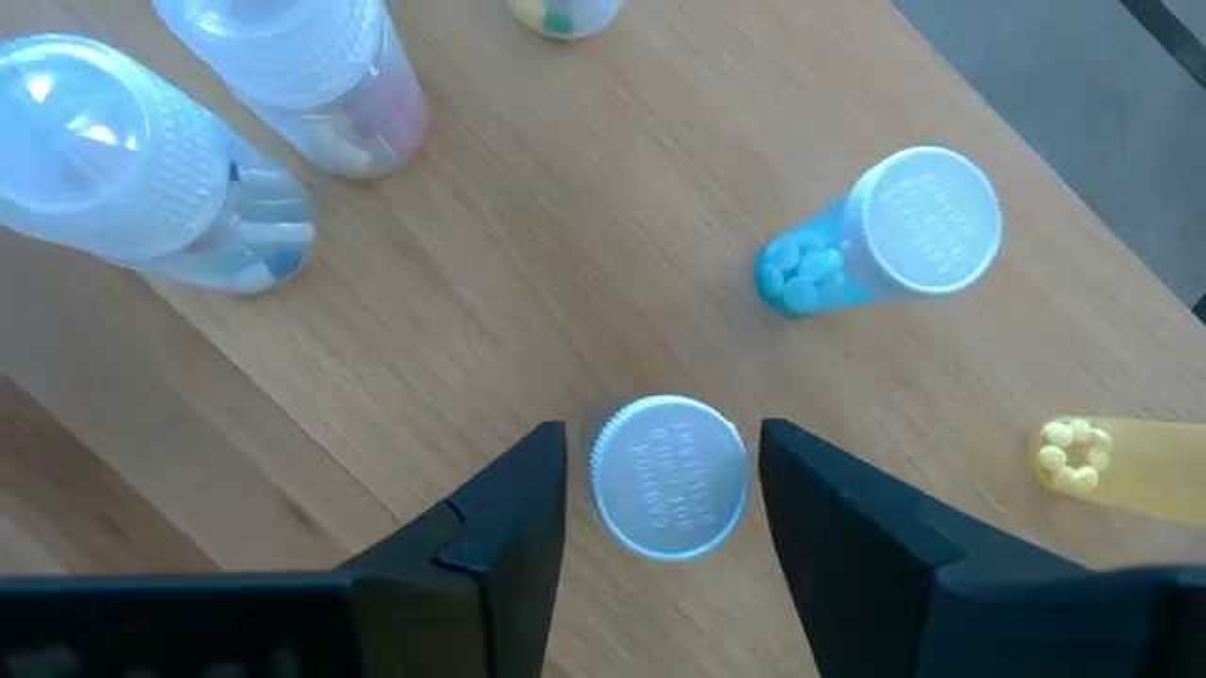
please estimate depth for the upright white-capped bottle ~100 mm
What's the minimum gripper opening that fits around the upright white-capped bottle? ~26 mm
